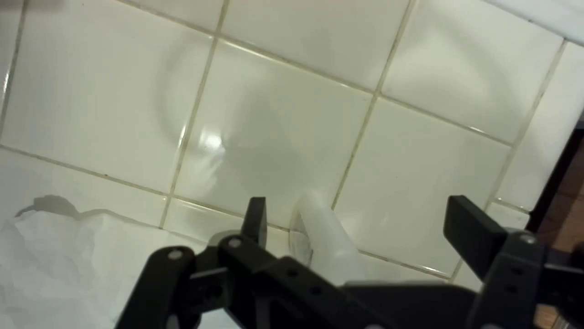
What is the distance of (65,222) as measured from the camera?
0.745 feet

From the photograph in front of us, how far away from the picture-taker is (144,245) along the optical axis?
0.229 meters

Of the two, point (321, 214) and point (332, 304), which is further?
point (321, 214)

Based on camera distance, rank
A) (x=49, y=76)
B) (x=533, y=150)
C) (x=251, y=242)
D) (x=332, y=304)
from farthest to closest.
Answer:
1. (x=533, y=150)
2. (x=49, y=76)
3. (x=251, y=242)
4. (x=332, y=304)

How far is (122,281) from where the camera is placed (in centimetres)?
22.9

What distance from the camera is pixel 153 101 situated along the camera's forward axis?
8.63 inches

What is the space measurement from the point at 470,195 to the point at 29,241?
1.022 feet

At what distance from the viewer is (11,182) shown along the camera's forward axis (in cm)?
22.2

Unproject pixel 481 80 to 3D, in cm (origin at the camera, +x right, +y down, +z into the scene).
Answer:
(13.1, -6.0, 23.4)

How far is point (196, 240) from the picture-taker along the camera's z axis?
0.775ft

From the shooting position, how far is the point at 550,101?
9.47 inches

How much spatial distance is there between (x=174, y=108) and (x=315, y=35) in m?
0.104

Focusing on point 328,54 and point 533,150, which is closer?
point 328,54

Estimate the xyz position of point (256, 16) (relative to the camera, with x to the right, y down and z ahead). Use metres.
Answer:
(-0.024, -0.097, 0.215)

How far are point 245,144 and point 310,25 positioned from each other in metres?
0.089

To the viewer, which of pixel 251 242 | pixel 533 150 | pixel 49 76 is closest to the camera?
pixel 251 242

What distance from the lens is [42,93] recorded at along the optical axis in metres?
0.214

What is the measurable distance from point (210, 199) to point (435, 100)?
6.73 inches

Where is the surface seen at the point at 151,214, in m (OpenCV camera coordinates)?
(-0.099, 0.032, 0.232)

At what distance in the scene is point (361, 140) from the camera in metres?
0.234

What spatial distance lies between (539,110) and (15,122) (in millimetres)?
356

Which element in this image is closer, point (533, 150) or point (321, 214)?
point (321, 214)

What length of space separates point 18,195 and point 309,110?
203mm
